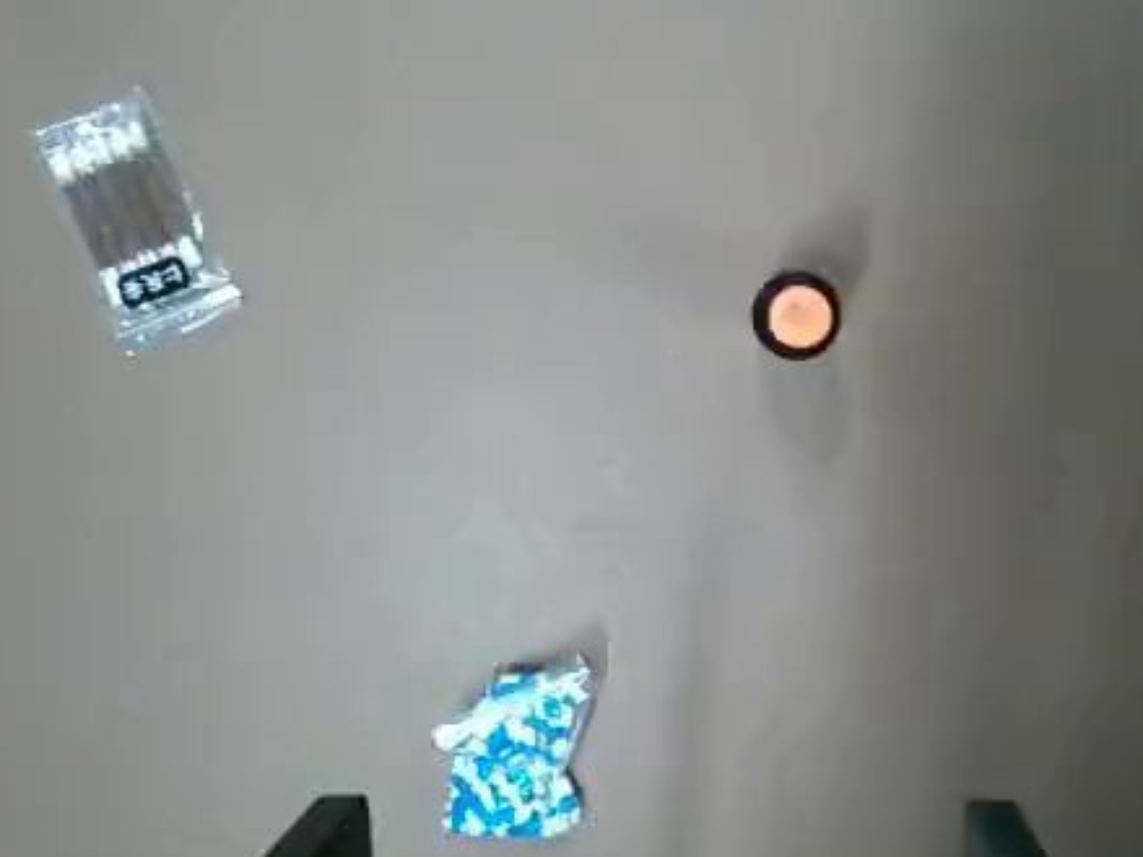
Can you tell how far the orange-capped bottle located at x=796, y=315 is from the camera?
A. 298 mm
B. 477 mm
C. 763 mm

B.

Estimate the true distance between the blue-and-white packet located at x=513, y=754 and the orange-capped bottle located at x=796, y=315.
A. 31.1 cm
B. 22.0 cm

A.

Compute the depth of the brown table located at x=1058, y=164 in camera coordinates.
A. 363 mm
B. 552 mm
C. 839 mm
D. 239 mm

B.

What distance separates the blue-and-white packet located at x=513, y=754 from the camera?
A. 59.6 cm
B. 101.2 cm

A.

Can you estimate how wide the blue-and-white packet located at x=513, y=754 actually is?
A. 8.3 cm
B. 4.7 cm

A.

